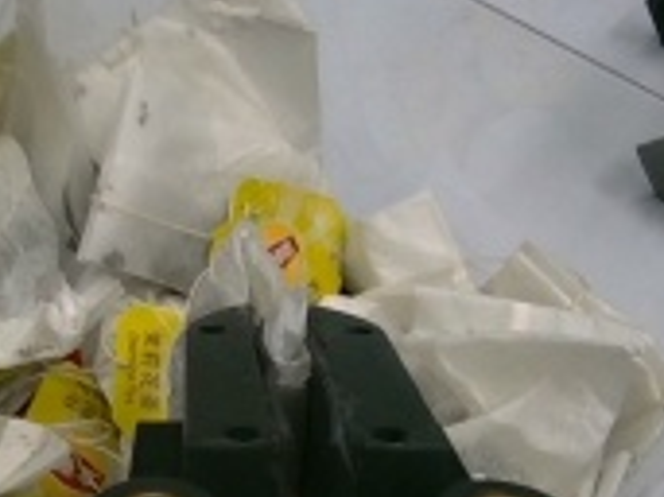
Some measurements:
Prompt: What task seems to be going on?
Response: The gripper seems to be picking up an item from a pile of tea bags.

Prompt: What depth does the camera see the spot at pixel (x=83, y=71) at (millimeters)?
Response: 169 mm.

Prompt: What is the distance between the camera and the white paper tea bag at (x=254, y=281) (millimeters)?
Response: 122 mm.

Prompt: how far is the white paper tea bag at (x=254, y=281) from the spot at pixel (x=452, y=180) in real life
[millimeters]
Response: 168 mm.

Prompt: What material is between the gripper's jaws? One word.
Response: Plastic

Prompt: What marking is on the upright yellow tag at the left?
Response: Dark printed characters

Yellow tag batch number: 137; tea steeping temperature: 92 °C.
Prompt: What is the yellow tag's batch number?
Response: The yellow tag's batch number is 137.

